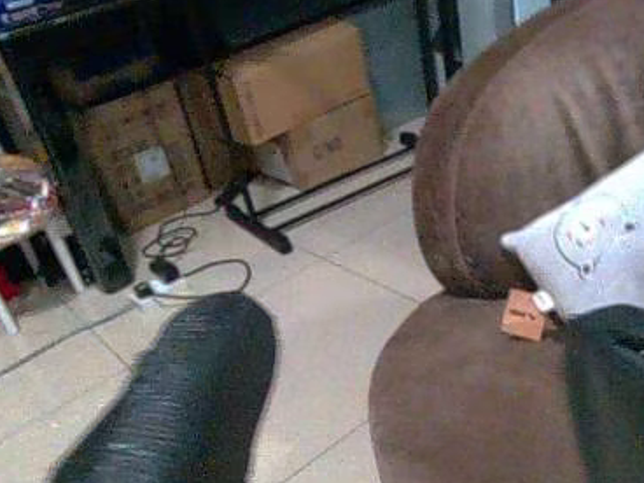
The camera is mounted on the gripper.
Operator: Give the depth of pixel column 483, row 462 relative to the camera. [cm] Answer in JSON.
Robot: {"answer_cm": 64.6}
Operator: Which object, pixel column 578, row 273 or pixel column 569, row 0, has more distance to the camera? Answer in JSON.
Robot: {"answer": "pixel column 569, row 0"}
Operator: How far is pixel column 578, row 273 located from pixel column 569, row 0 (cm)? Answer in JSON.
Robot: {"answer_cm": 39.6}
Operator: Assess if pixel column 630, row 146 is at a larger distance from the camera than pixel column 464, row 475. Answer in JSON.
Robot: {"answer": true}
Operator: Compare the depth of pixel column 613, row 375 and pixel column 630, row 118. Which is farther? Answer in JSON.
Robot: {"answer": "pixel column 630, row 118"}
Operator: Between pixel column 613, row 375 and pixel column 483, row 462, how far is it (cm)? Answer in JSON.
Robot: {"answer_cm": 60.5}
